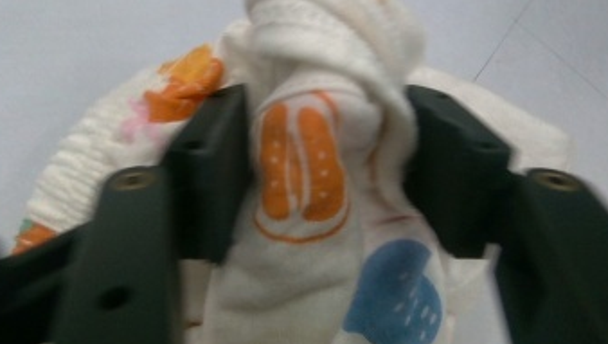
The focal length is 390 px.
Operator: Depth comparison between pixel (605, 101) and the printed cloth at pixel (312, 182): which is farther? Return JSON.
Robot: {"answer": "pixel (605, 101)"}
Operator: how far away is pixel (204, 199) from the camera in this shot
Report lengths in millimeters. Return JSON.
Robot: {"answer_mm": 72}
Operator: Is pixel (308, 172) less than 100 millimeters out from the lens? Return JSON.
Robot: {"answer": true}
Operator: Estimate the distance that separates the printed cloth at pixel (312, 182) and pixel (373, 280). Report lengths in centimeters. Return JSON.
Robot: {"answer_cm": 3.6}
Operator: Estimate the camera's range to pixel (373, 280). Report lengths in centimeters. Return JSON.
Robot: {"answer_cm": 9.4}
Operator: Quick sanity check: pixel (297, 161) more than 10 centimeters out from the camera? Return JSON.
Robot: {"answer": false}
